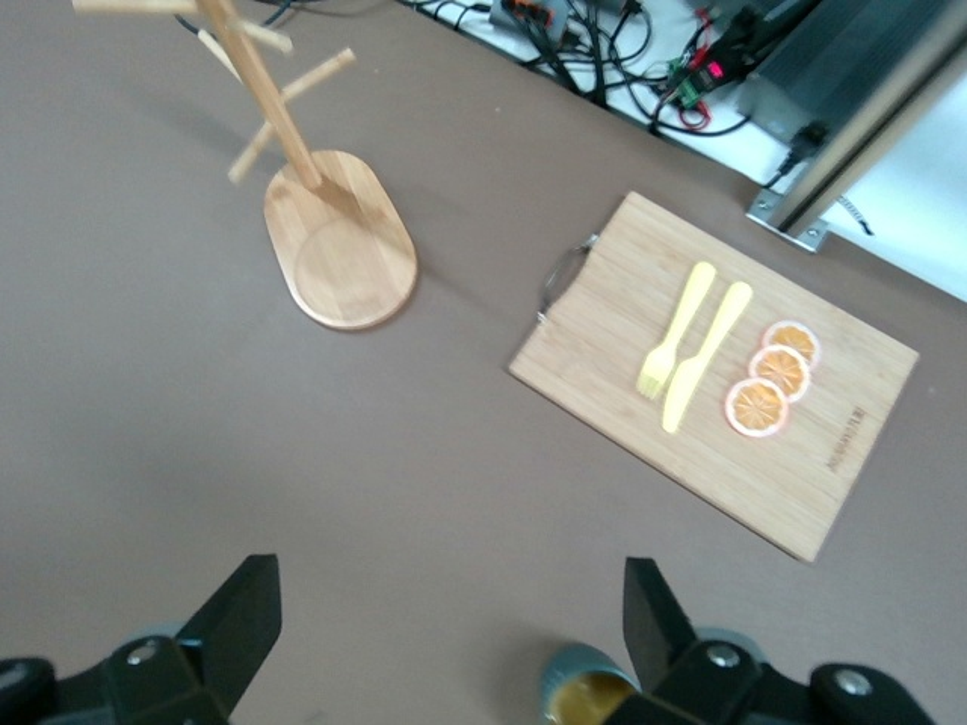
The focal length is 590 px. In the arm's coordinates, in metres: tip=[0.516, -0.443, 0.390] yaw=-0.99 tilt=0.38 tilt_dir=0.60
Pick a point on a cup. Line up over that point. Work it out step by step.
Cup: pixel (591, 697)
Where the gripper would land: (483, 560)
Gap right in the picture ≈ 0.084 m
Gap up in the picture ≈ -0.100 m
Picture right, in the arm's axes = (cos(yaw), sin(yaw)) = (cos(-0.99), sin(-0.99)) = (0.549, -0.836)
Picture up, in the arm's axes = (-sin(yaw), cos(yaw)) = (0.836, 0.549)
Move = gap right · picture right + gap up · picture up = 0.084 · (0.549, -0.836) + (-0.100) · (0.836, 0.549) = (-0.037, -0.125) m
Goal = tip + move = (0.516, -0.443) + (-0.037, -0.125) = (0.479, -0.568) m
Distance to move = √((-0.037)² + (-0.125)²) = 0.130 m
Already lined up (within 0.02 m)? 0.130 ≥ 0.02, so no
